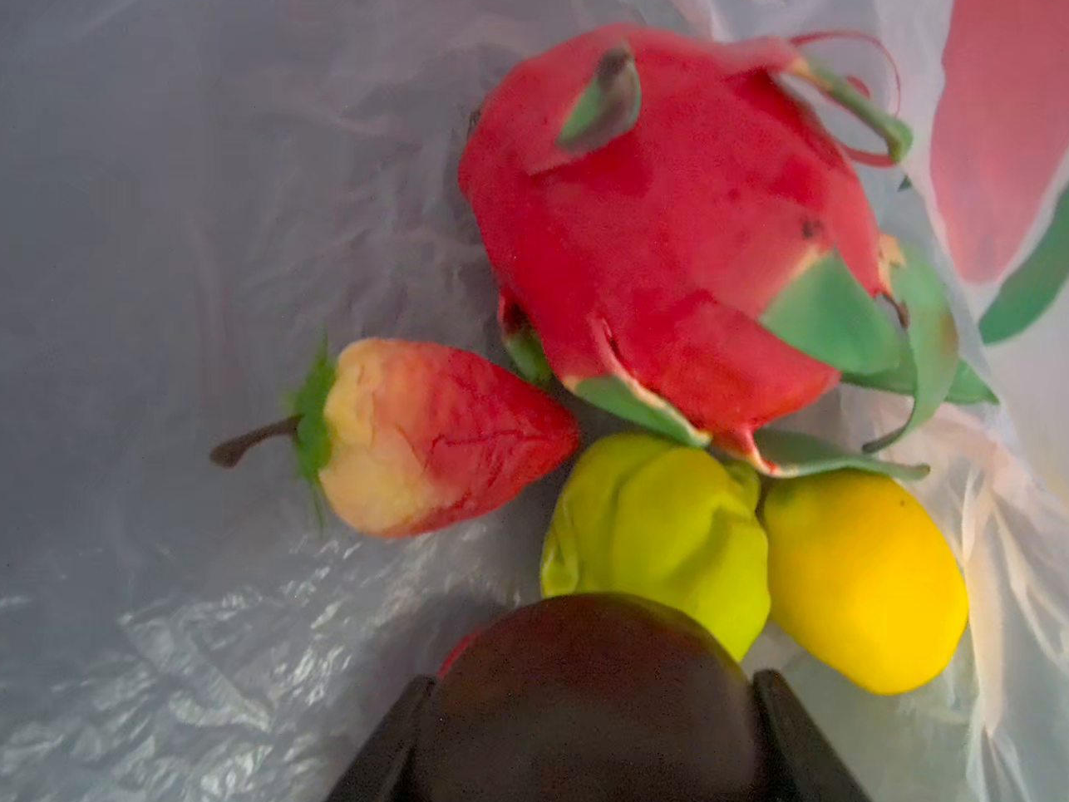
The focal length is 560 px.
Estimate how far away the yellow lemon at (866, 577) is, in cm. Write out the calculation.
True size ~ 6.9 cm
Edge pixels: (860, 473), (874, 693)
Size in pixels = sqrt((874 - 860)**2 + (693 - 473)**2) = 220 px
Distance from the camera = focal length * true size / size in pixels = 560 * 6.9 / 220 = 17.6 cm
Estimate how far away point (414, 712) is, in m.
0.085
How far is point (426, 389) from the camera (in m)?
0.128
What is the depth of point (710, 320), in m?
0.125
